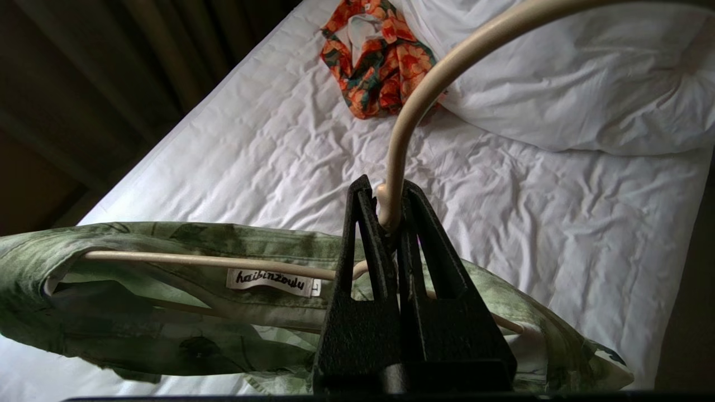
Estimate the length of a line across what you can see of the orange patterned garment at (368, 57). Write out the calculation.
Actual span ≈ 22.2 cm
Endpoints: (338, 82), (407, 26)
Span in the image = √((407 - 338)² + (82 - 26)²) = 89 px
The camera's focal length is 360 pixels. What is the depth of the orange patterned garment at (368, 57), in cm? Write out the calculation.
Depth = focal length × actual span / span in the image = 360 × 22.2 / 89 = 89.8 cm
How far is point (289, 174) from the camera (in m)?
0.845
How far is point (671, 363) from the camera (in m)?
0.682
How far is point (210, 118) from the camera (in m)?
0.925
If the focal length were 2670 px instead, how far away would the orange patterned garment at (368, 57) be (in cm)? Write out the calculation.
Depth = focal length × actual span / span in the image = 2670 × 22.2 / 89 = 666.0 cm
